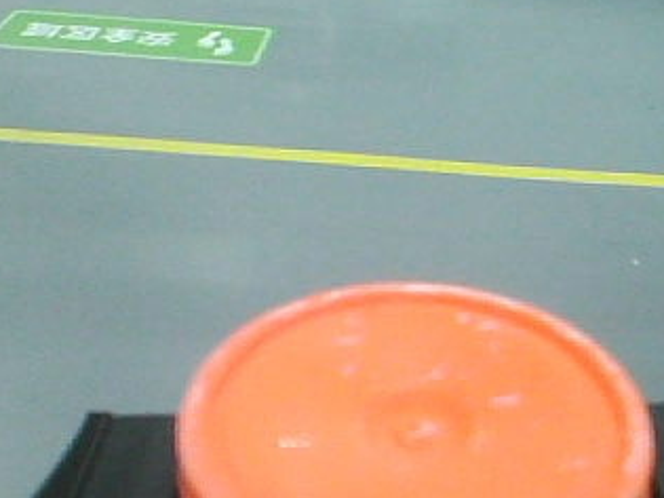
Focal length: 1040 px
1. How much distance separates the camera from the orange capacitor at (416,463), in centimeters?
Maybe 9.0 cm.
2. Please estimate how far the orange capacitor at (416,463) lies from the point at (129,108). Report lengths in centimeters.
roughly 256.0 cm
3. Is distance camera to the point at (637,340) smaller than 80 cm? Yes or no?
No.
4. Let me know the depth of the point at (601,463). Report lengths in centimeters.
8.9 cm.
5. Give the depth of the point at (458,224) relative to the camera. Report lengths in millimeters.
2113 mm from the camera.
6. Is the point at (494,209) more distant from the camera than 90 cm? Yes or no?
Yes.
